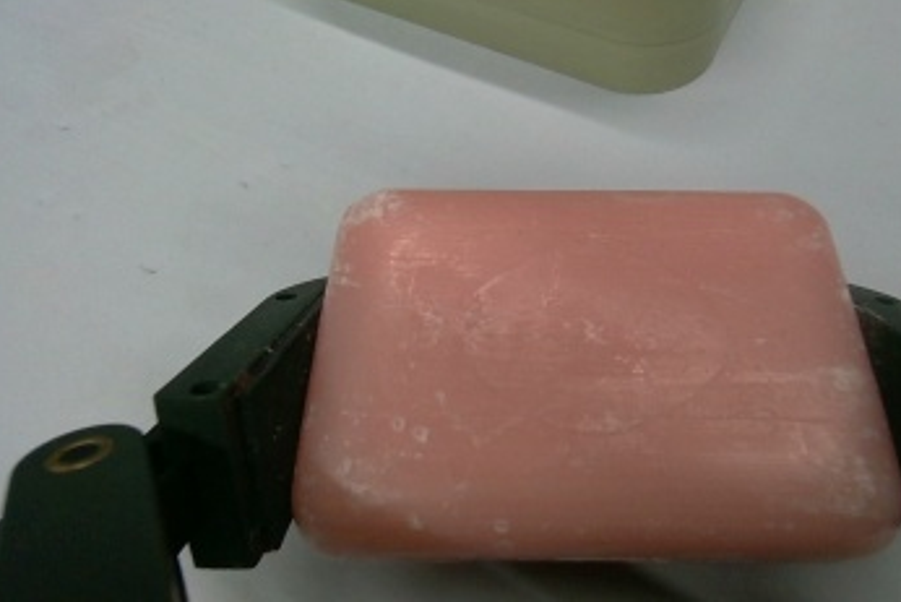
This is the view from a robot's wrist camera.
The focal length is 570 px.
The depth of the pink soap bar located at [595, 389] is 6.9 centimetres.
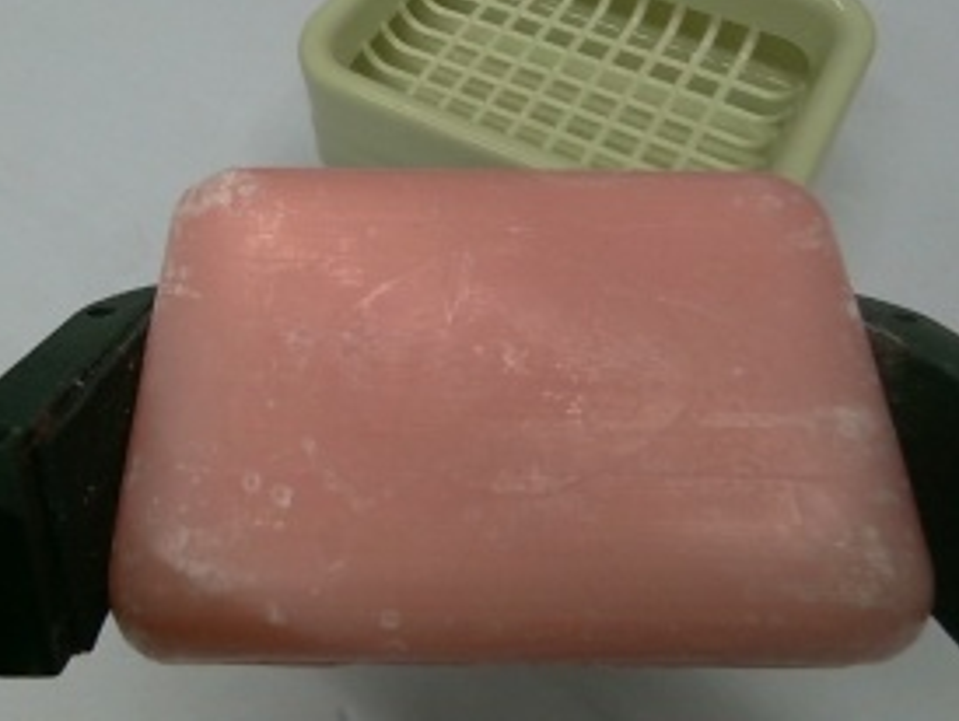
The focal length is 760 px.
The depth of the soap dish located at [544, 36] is 20.2 centimetres.
